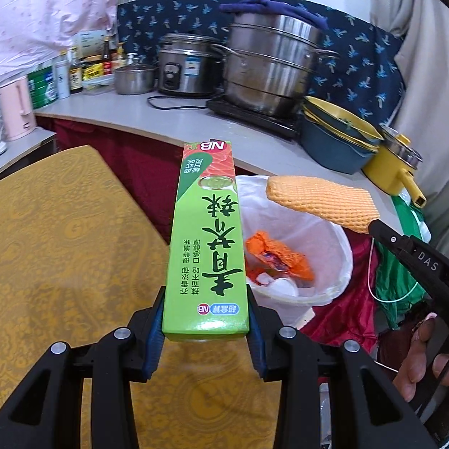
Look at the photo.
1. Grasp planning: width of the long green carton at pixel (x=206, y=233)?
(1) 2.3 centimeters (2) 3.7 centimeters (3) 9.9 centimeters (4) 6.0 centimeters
(2) 3.7 centimeters
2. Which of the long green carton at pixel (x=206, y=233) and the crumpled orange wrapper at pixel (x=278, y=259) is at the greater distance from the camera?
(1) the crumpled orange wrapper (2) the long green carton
(1) the crumpled orange wrapper
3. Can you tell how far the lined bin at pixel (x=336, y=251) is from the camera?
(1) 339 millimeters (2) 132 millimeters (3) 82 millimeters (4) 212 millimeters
(1) 339 millimeters
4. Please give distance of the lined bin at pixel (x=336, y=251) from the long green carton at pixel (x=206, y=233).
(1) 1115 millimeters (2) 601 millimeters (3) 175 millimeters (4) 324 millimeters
(4) 324 millimeters
